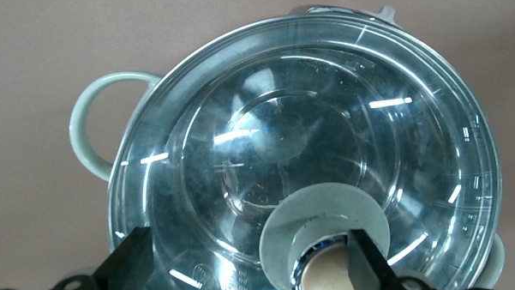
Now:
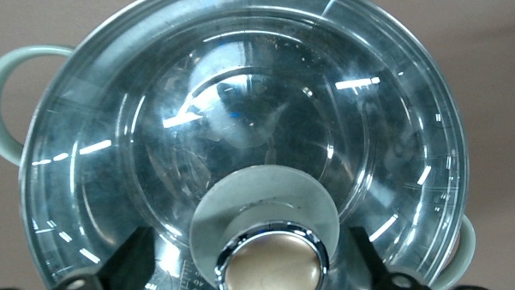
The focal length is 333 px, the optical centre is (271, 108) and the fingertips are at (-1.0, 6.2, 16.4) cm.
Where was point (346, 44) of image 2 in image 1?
[382, 68]
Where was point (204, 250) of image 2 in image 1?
[272, 256]
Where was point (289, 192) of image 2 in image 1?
[348, 207]
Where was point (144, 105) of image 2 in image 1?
[193, 126]
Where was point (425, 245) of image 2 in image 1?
[454, 265]
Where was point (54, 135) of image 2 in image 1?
[134, 152]
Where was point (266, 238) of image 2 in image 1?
[338, 247]
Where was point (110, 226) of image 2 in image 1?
[168, 236]
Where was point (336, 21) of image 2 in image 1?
[376, 51]
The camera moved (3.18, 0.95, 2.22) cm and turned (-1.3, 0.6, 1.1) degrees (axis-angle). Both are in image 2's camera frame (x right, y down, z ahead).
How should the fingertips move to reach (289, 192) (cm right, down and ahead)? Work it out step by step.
In image 1: (348, 207)
Lens distortion: small
Without the rotation = (348, 207) rotated by (1.3, -0.6, -1.1) degrees = (346, 197)
Disparity in x = 346 - 289 = 57 px
Pixels from centre = 346 - 271 = 75 px
Depth = (focal length · move right - pixels from centre · move ahead) / disparity = (333 · 3.18 - 75 · 2.22) / 57 = (1058.94 - 166.5) / 57 = 892.44 / 57 = 15.7 cm
Right of the camera = (x - centre x) · depth / focal length = (289 - 271) · 15.7 / 333 = 0.8 cm
Down from the camera = (y - centre y) · depth / focal length = (192 - 108) · 15.7 / 333 = 4.0 cm
Offset = (right, down, depth) - fingertips = (0.8, 4.0, 15.7) - (-1.0, 6.2, 16.4) = (1.8, -2.2, -0.7) cm
Is that point where the fingertips would close? no
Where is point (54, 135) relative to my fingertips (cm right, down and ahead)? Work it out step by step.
In image 1: (134, 152)
Lens distortion: small
Without the rotation = (134, 152) rotated by (1.3, -0.6, -1.1) degrees = (131, 147)
Disparity in x = 131 - 54 = 77 px
Pixels from centre = 131 - 271 = -140 px
Depth = (focal length · move right - pixels from centre · move ahead) / disparity = (333 · 3.18 - (-140) · 2.22) / 77 = (1058.94 - (-310.8)) / 77 = 1369.74 / 77 = 17.8 cm
Right of the camera = (x - centre x) · depth / focal length = (54 - 271) · 17.8 / 333 = -11.6 cm
Down from the camera = (y - centre y) · depth / focal length = (135 - 108) · 17.8 / 333 = 1.4 cm
Offset = (right, down, depth) - fingertips = (-11.6, 1.4, 17.8) - (-1.0, 6.2, 16.4) = (-10.6, -4.8, 1.4) cm
Is that point where the fingertips would close? no
